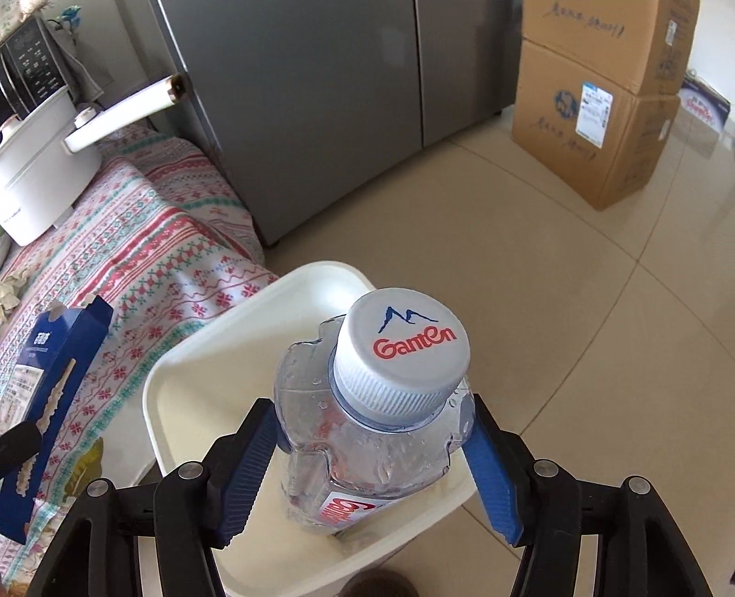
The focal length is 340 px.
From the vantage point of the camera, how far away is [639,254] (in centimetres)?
57.1

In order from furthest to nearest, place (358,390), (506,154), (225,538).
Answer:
(506,154) > (358,390) > (225,538)

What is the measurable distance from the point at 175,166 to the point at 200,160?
5.0 centimetres

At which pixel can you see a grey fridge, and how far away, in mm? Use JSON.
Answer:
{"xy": [322, 101], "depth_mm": 473}

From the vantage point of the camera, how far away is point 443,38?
0.521 meters

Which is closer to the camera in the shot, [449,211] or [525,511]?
[525,511]

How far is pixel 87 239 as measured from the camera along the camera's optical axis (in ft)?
1.004

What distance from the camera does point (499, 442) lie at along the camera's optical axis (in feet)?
0.239

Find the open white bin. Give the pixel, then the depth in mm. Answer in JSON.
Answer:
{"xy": [221, 368], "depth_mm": 304}

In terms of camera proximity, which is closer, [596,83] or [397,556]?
[397,556]

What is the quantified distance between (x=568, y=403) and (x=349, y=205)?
1.837 feet

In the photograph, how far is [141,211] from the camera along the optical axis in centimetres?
30.5

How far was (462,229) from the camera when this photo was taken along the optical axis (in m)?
0.640

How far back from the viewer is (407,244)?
632 millimetres

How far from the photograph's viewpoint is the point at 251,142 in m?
0.444

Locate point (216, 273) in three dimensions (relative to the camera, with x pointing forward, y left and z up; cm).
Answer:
(28.9, 13.8, 3.3)

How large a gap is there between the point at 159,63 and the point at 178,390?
53.9 centimetres

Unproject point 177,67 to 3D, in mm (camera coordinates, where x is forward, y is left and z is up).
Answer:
(320, 258, 326)

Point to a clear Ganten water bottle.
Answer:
[368,436]

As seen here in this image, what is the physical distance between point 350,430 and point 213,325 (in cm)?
23.2
